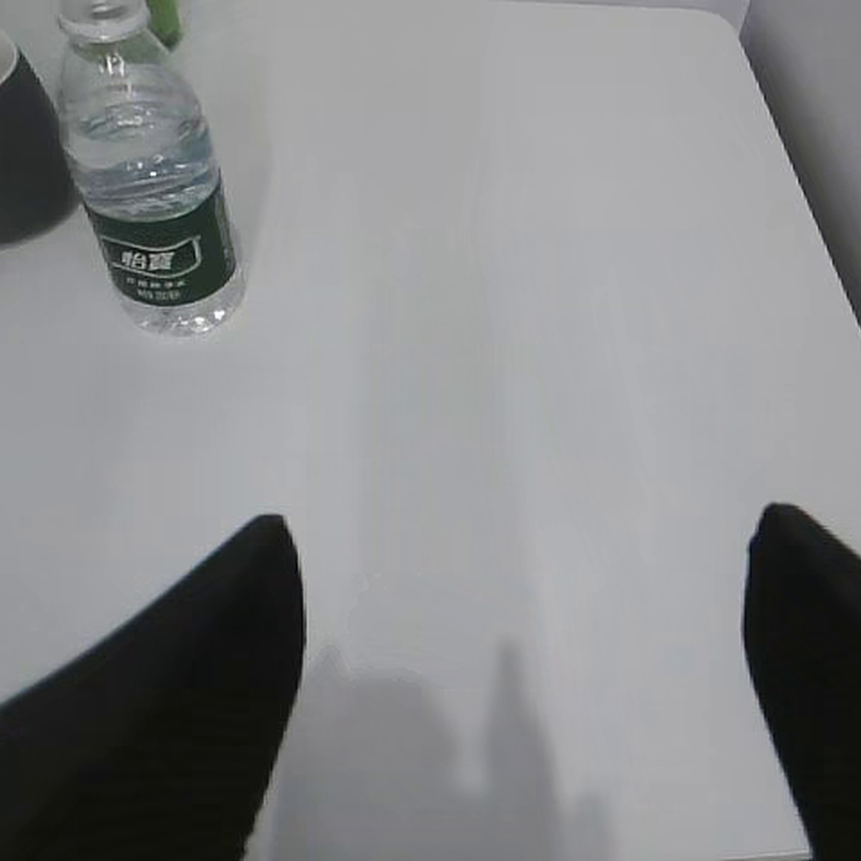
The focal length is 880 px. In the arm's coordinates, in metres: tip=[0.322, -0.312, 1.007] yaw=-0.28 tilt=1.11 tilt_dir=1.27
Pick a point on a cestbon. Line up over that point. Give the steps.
Cestbon: at (146, 173)
Going straight down, the gripper lands: below the picture
Gap right in the picture ≈ -0.141 m
Gap up in the picture ≈ 0.233 m
Picture right, in the arm's axes = (cos(yaw), sin(yaw)) = (cos(-0.28), sin(-0.28)) = (0.961, -0.276)
Picture up, in the arm's axes = (-sin(yaw), cos(yaw)) = (0.276, 0.961)
Move = gap right * picture right + gap up * picture up = -0.141 * (0.961, -0.276) + 0.233 * (0.276, 0.961) = (-0.071, 0.263) m
New position = tip + move = (0.322, -0.312) + (-0.071, 0.263) = (0.251, -0.049) m
Distance to move = sqrt((-0.071)^2 + 0.263^2) = 0.272 m
Lined up before the move (within 0.02 m)? 0.272 >= 0.02, so no
